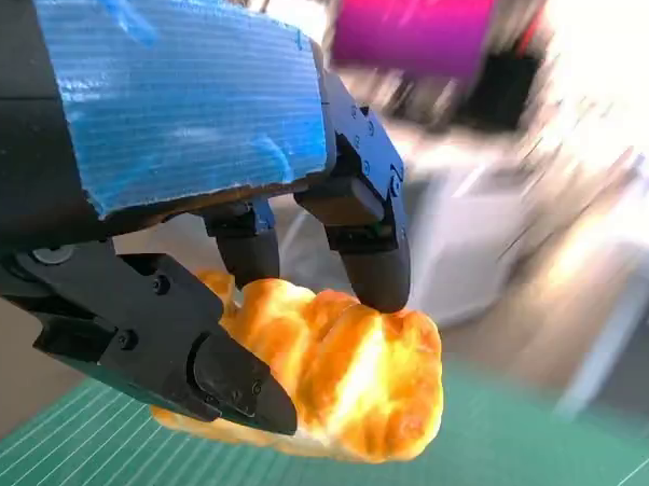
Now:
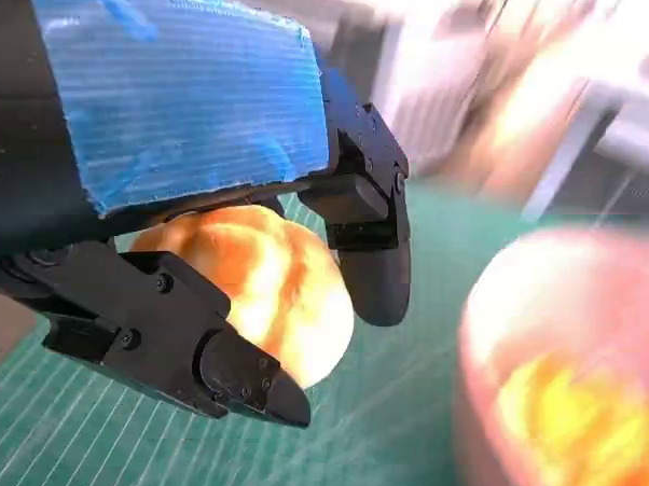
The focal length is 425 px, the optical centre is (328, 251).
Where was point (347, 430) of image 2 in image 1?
out of view
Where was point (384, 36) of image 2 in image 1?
[427, 188]
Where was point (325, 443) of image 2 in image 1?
out of view
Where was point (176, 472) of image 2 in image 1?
out of view
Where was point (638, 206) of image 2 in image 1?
out of view
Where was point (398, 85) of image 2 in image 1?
[436, 236]
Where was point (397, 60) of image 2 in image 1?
[435, 213]
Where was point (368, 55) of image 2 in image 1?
[407, 206]
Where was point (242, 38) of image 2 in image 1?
moved
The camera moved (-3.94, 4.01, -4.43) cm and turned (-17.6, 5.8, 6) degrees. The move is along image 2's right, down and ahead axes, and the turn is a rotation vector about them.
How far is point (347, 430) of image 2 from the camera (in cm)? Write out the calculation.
Same point in image 1: out of view, so can't triangulate
Depth ≈ 22.1 cm
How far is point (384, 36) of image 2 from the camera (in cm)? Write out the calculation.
Same point in image 1: (427, 188)
Lens distortion: small
Corrected for the turn = (427, 188) rotated by (17.6, -5.8, -6) degrees = (375, 37)
Disparity in x = 375 - 384 = -9 px, too small to triangulate
Depth ≈ 112.1 cm
